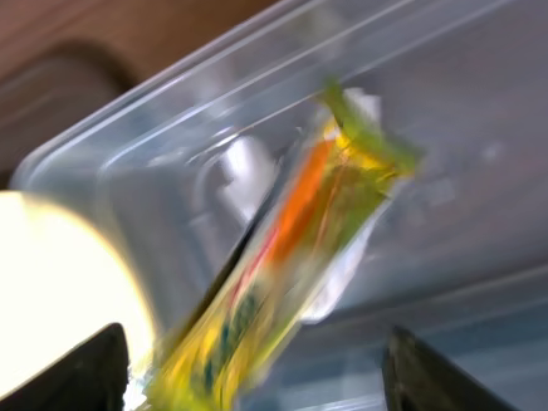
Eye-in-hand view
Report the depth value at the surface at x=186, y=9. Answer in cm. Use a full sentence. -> The estimated depth of the surface at x=186, y=9 from the camera is 20.6 centimeters.
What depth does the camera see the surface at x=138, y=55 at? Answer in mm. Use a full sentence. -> Relative to the camera, the surface at x=138, y=55 sits at a depth of 217 millimeters.
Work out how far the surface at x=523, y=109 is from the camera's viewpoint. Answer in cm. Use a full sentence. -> Along the camera's viewing axis, the surface at x=523, y=109 is 17.9 centimeters out.
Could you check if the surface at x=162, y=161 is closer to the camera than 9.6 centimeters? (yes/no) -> no
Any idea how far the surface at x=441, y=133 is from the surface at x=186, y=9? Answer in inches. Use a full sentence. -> distance from the surface at x=441, y=133 to the surface at x=186, y=9 is roughly 5.5 inches
